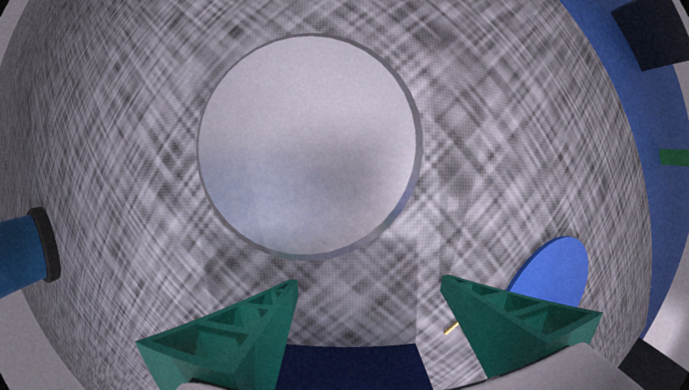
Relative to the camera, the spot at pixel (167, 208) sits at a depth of 114 millimetres.
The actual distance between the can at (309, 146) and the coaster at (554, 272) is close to 174 millimetres.
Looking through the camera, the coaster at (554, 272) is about 115 millimetres away.
